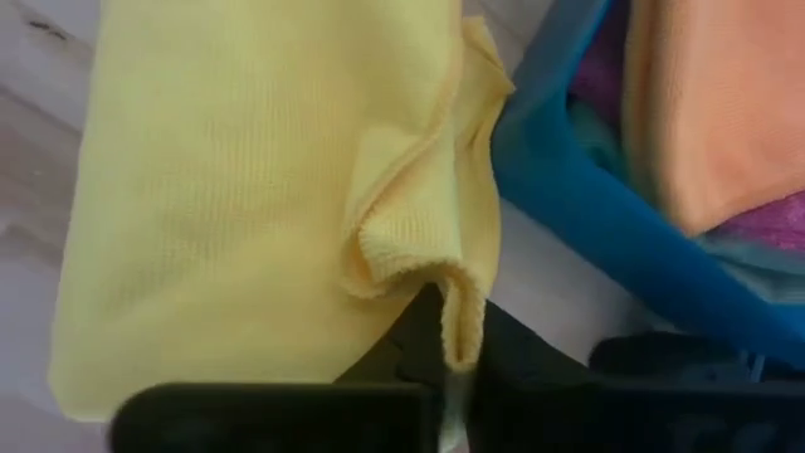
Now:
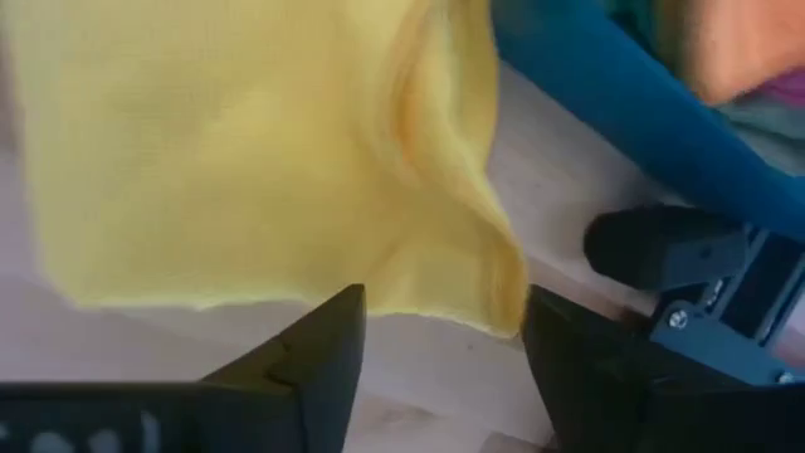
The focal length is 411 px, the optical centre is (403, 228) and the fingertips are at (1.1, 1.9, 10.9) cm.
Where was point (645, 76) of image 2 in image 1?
[632, 211]
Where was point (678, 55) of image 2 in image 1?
[654, 197]
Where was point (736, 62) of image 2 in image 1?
[701, 203]
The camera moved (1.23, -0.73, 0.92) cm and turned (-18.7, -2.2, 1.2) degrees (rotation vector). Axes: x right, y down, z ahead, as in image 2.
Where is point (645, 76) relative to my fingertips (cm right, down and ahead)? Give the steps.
Same point in image 1: (632, 211)
Lens distortion: small
Corrected for the turn = (632, 211) rotated by (18.7, 2.2, -1.2) degrees = (669, 62)
Disparity in x = 669 - 645 = 24 px
Pixels from centre = 669 - 403 = 266 px
Depth = (focal length * move right - pixels from centre * move ahead) / disparity = (411 * 1.23 - 266 * 0.92) / 24 = (505.53 - 244.72) / 24 = 260.81 / 24 = 10.9 cm
Right of the camera = (x - centre x) * depth / focal length = (645 - 403) * 10.9 / 411 = 6.4 cm
Down from the camera = (y - centre y) * depth / focal length = (76 - 228) * 10.9 / 411 = -4.0 cm
From the fingertips = (right, down, depth) - fingertips = (6.4, -4.0, 10.9) - (1.1, 1.9, 10.9) = (5.3, -5.9, 0.0) cm
Between the fingers? no
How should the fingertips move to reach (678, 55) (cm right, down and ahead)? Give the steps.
Same point in image 1: (654, 197)
Lens distortion: small
Corrected for the turn = (654, 197) rotated by (18.7, 2.2, -1.2) degrees = (697, 44)
Disparity in x = 697 - 678 = 19 px
Pixels from centre = 697 - 403 = 294 px
Depth = (focal length * move right - pixels from centre * move ahead) / disparity = (411 * 1.23 - 294 * 0.92) / 19 = (505.53 - 270.48) / 19 = 235.05 / 19 = 12.4 cm
Right of the camera = (x - centre x) * depth / focal length = (678 - 403) * 12.4 / 411 = 8.3 cm
Down from the camera = (y - centre y) * depth / focal length = (55 - 228) * 12.4 / 411 = -5.2 cm
From the fingertips = (right, down, depth) - fingertips = (8.3, -5.2, 12.4) - (1.1, 1.9, 10.9) = (7.2, -7.1, 1.5) cm
Between the fingers? no
